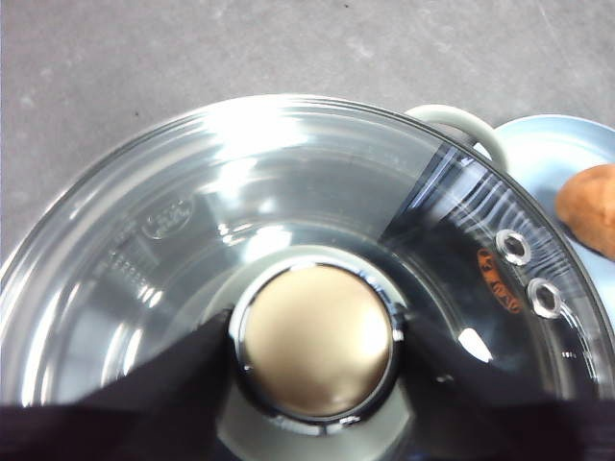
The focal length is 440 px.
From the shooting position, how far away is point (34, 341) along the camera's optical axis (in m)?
0.168

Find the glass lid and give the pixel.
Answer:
[289, 250]

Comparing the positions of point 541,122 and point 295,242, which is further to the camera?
point 541,122

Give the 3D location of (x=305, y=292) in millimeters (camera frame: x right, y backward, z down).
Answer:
(-2, -110, 16)

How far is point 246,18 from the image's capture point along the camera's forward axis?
0.415m

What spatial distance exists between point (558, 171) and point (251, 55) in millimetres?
286

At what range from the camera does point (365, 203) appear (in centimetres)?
20.3

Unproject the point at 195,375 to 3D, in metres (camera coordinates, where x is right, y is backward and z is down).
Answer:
(-0.026, -0.097, 0.032)

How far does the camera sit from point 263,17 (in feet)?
1.367

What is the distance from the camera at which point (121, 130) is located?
359mm

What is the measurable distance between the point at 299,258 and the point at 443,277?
103mm

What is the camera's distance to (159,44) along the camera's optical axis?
1.297 feet

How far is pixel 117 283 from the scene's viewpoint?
188 millimetres

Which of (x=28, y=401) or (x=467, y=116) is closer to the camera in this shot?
(x=28, y=401)

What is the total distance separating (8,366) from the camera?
0.162m

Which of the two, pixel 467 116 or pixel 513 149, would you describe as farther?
pixel 513 149

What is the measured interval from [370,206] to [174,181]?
8.9cm

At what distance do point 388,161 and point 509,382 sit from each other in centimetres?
12.9
